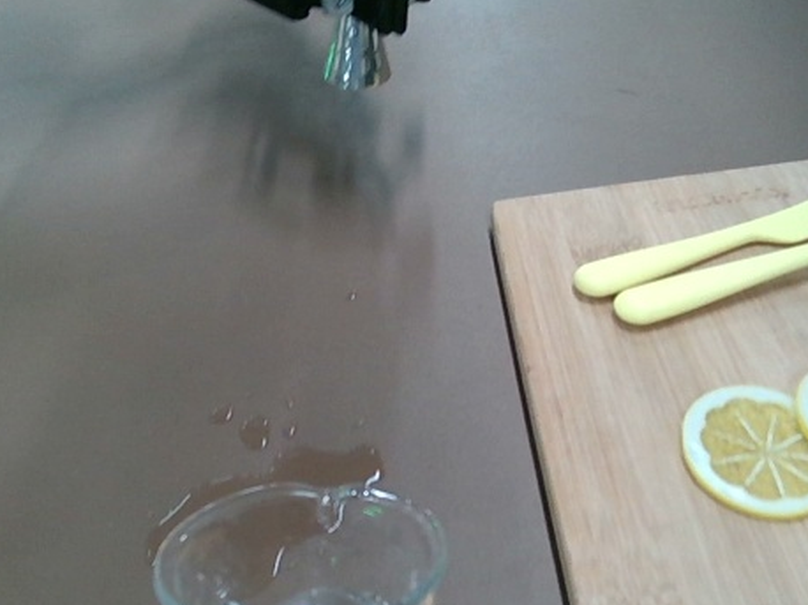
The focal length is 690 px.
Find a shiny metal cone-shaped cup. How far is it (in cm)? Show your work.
Position in the image: (357, 50)
Endpoints: (332, 47), (388, 65)
Apparent size = √((388 − 332)² + (65 − 47)²) = 59 px
Real size ≈ 3.7 cm
Distance from the camera = focal length × real size ÷ apparent size = 690 × 3.7 ÷ 59 = 43.3 cm
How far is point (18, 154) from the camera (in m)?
0.535
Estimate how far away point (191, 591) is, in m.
0.170
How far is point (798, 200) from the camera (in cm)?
34.7
